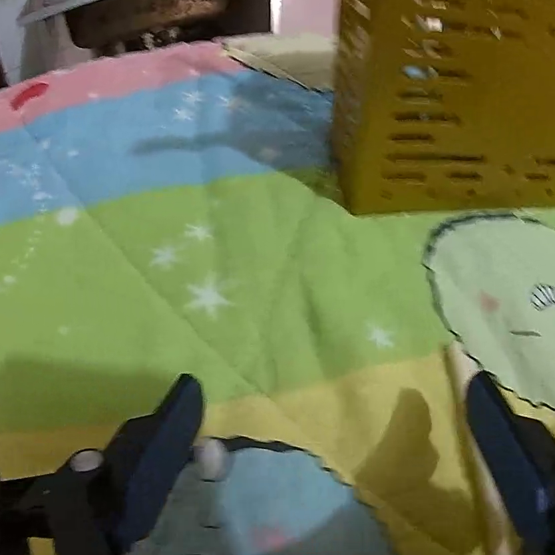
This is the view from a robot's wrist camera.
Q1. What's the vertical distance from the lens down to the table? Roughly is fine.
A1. 13 cm

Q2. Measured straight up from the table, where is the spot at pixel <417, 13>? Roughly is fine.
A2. 9 cm

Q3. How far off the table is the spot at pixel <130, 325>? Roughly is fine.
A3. 0 cm

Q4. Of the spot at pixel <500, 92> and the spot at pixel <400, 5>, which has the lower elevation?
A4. The spot at pixel <500, 92>

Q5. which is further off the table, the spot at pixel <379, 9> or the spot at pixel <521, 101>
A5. The spot at pixel <379, 9>

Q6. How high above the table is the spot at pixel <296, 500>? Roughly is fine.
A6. 0 cm

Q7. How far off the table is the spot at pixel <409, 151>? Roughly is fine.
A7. 3 cm

